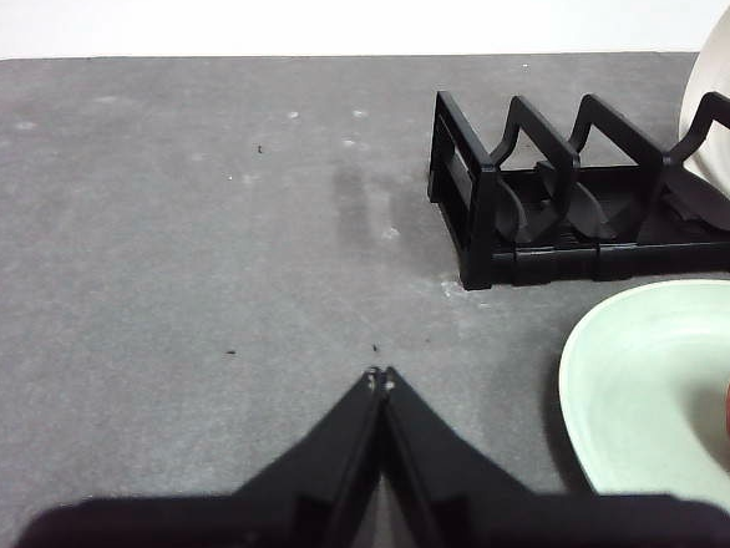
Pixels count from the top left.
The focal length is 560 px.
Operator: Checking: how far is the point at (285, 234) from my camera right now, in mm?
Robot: 377 mm.
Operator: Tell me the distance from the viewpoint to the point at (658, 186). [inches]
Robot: 12.3 in.
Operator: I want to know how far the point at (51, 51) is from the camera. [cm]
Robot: It's roughly 67.9 cm from the lens.
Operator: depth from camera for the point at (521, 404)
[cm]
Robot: The point at (521, 404) sits about 26.3 cm away.
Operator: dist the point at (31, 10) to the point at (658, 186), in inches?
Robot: Roughly 27.1 in in a straight line.
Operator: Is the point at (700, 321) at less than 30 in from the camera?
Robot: yes
